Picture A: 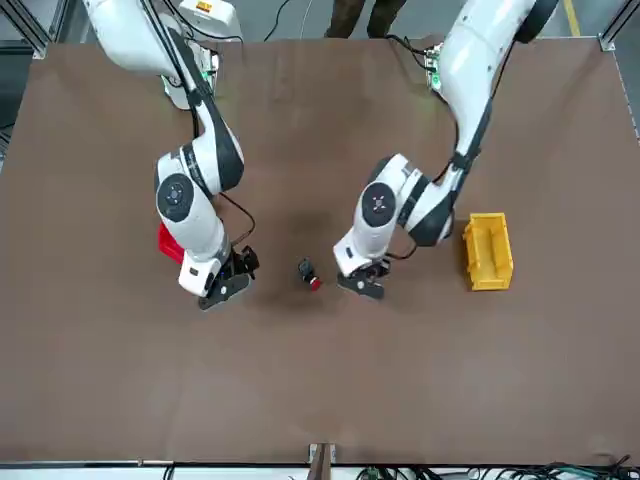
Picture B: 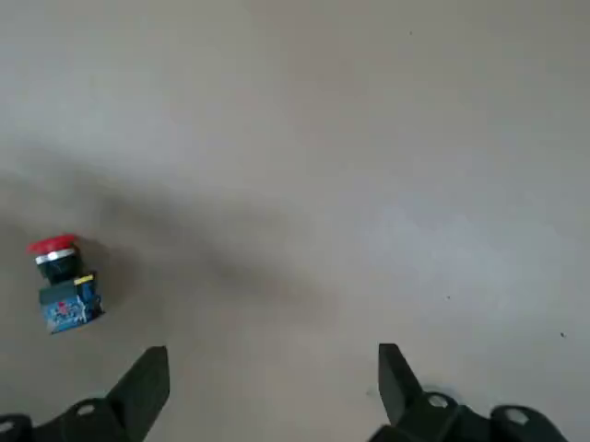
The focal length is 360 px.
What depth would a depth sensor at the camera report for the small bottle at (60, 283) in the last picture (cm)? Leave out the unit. 29.6
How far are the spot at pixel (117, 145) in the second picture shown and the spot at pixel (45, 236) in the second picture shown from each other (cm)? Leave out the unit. 10.7
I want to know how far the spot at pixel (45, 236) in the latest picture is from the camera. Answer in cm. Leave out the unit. 32.4
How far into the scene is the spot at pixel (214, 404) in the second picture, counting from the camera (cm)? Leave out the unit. 31.9
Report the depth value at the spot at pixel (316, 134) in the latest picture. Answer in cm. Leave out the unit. 31.5
